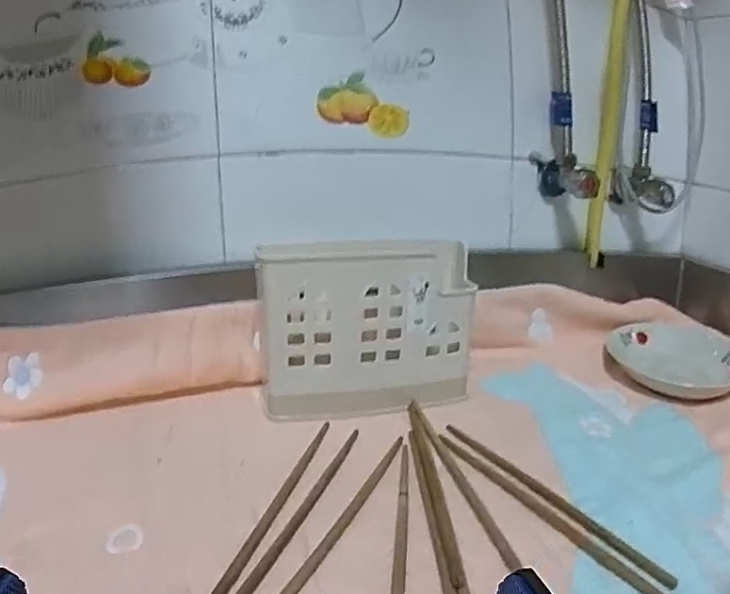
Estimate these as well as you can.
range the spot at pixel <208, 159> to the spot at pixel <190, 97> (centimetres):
6.5
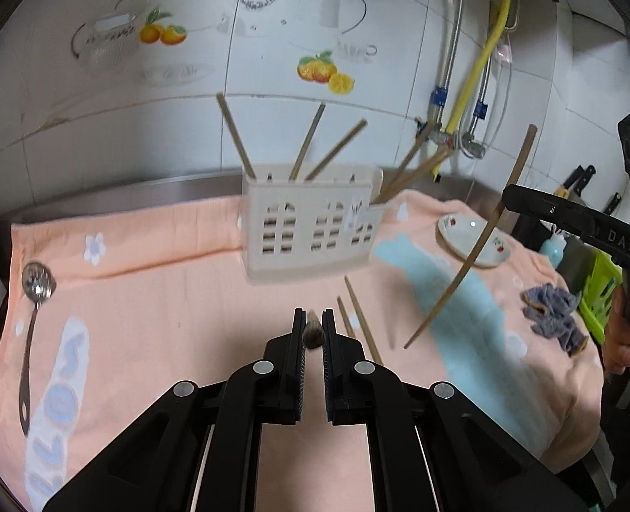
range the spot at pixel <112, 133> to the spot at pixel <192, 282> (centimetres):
23.8
